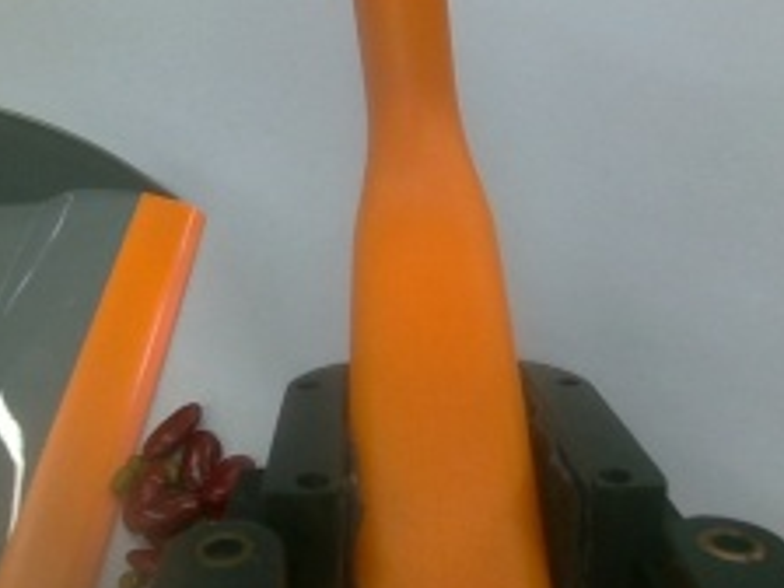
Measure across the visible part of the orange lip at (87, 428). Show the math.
Physical size: about 1.8 cm
Edges: (54, 416), (133, 445)
Apparent size = sqrt((133 - 54)^2 + (445 - 416)^2) = 84 px
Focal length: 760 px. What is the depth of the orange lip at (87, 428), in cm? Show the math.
Distance from the camera = focal length * physical size / apparent size = 760 * 1.8 / 84 = 16.3 cm
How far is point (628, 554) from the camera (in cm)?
7.5
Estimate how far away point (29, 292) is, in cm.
18.6
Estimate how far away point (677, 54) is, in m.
0.24
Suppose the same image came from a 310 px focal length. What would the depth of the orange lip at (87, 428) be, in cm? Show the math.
Distance from the camera = focal length * physical size / apparent size = 310 * 1.8 / 84 = 6.6 cm
